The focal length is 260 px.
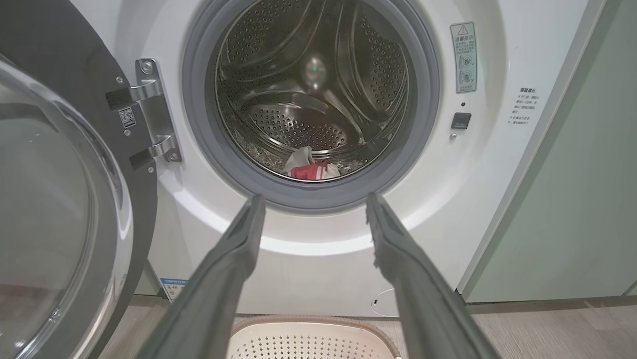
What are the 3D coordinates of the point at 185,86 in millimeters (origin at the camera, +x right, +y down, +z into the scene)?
(-170, -119, 329)

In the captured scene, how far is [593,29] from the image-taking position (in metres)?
0.268

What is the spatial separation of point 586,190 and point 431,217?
0.255 metres

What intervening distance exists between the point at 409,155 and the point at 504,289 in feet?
1.342

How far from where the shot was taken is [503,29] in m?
0.269

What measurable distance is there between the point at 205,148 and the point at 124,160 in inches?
4.07

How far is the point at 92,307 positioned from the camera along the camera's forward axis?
0.721 feet

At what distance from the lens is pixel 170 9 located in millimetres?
282

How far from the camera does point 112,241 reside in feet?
0.764

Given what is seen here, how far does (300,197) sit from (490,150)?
0.292m

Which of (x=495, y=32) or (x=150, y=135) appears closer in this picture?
(x=495, y=32)

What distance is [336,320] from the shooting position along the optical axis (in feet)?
1.520

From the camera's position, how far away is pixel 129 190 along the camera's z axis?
0.308 meters

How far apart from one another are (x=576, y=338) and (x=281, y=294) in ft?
2.322

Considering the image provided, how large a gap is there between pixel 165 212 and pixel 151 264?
152 mm

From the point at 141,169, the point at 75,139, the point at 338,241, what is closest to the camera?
the point at 75,139

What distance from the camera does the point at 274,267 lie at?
1.642 ft

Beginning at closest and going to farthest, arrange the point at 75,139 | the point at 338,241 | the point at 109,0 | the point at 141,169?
the point at 75,139
the point at 109,0
the point at 141,169
the point at 338,241

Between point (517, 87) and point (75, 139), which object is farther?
point (517, 87)

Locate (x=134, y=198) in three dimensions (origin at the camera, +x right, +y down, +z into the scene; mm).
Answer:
(-224, 23, 316)

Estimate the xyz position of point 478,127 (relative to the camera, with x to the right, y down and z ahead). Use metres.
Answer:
(0.220, -0.072, 0.349)

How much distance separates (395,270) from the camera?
8.2cm

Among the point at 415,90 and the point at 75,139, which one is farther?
the point at 415,90
